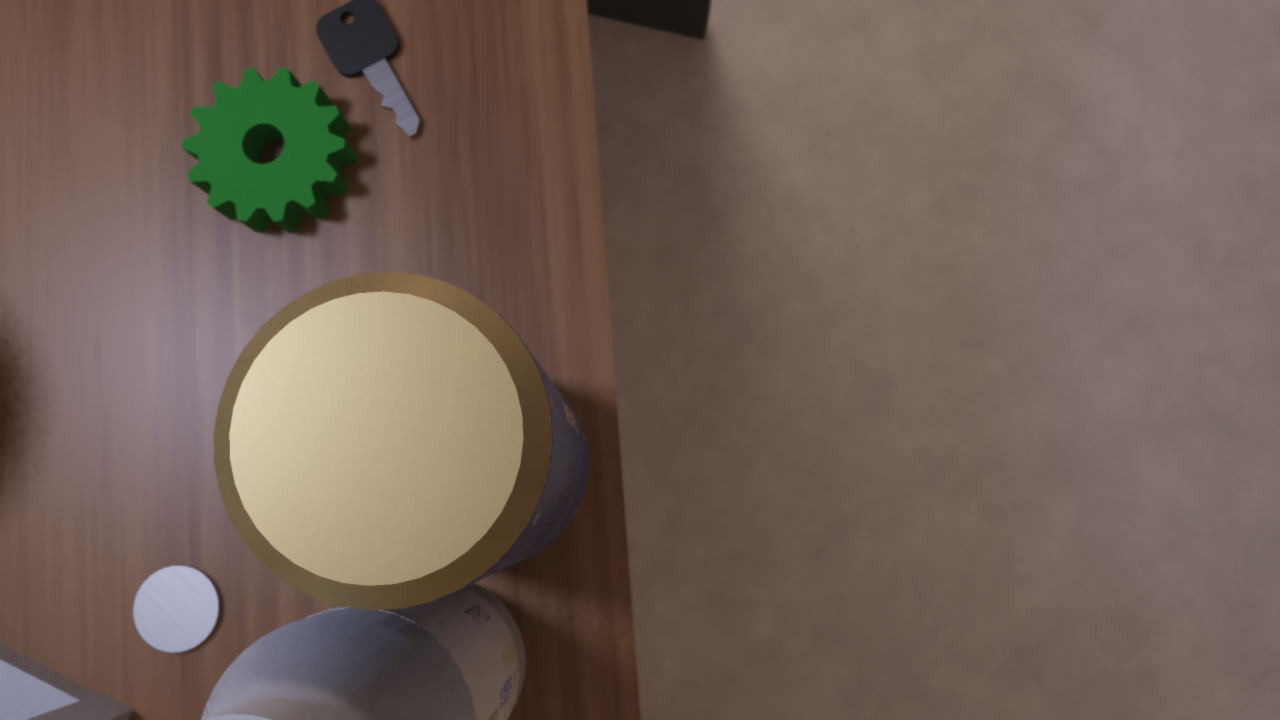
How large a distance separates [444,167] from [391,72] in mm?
31

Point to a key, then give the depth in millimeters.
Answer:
(367, 54), 311 millimeters

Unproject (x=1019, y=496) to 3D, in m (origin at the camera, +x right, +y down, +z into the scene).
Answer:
(0.386, 0.139, 1.099)

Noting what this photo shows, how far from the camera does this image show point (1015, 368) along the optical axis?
1116 millimetres

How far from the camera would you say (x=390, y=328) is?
16.8 centimetres

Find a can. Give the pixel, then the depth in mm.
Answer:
[394, 443], 165 mm

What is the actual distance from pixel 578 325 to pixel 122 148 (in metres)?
0.141

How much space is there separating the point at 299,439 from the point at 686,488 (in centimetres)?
94.7

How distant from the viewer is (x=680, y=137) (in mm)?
1148

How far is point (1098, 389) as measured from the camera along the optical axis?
3.652 feet

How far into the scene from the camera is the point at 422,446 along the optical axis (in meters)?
0.165

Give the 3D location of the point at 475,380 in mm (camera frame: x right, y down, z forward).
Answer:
(-25, 3, 166)

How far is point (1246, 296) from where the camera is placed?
1126mm

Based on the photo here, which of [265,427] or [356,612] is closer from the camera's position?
[265,427]

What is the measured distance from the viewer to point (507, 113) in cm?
31.1

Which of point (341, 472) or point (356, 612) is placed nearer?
point (341, 472)

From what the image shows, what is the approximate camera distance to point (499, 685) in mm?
239

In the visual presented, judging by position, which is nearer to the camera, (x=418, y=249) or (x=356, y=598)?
(x=356, y=598)

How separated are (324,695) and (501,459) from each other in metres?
0.046
